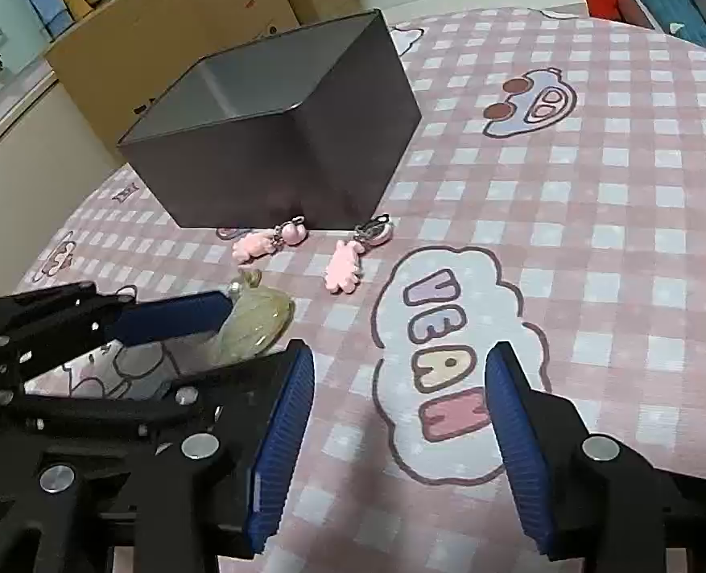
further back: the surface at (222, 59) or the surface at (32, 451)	the surface at (222, 59)
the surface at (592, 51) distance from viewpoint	24 centimeters
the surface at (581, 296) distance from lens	16 centimeters
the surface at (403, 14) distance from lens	123 centimeters
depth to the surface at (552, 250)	17 centimeters
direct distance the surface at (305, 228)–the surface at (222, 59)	13 centimeters
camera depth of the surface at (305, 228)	24 centimeters
